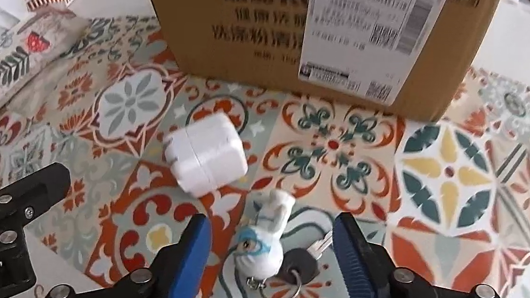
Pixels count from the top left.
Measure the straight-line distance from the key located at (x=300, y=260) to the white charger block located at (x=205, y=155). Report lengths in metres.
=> 0.081 meters.
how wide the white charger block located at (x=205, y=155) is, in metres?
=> 0.043 meters.
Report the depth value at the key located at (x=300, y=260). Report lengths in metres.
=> 0.160 meters.
